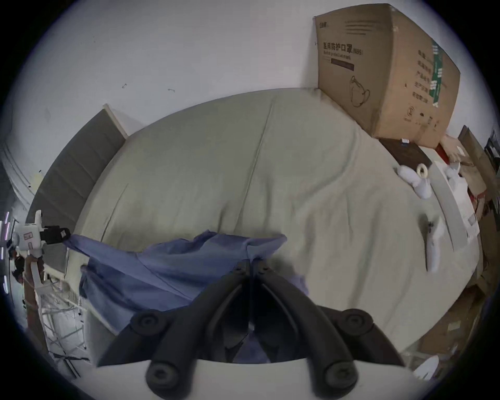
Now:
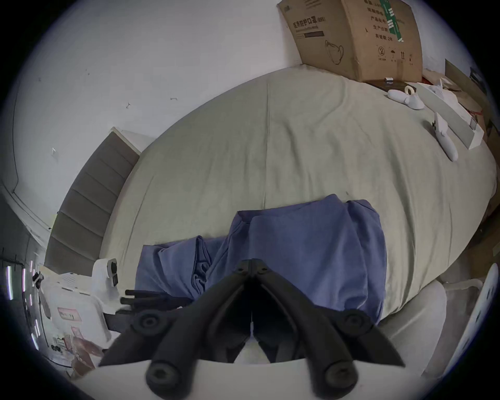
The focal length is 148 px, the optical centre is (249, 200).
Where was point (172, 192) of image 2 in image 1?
[140, 219]
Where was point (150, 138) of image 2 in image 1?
[140, 125]
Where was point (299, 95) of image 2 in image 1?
[298, 140]
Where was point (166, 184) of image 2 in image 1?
[137, 204]
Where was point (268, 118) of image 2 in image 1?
[254, 165]
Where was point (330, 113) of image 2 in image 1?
[323, 184]
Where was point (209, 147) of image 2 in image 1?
[184, 178]
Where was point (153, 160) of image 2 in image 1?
[133, 158]
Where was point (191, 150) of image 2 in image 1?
[168, 171]
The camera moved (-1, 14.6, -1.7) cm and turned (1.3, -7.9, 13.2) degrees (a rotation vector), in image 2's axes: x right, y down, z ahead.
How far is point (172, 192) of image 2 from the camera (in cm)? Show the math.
In image 1: (140, 219)
Lens distortion: too large to triangulate
Estimated depth ≈ 38.6 cm
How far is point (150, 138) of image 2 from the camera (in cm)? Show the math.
In image 1: (140, 125)
Lens distortion: too large to triangulate
Estimated depth ≈ 100.4 cm
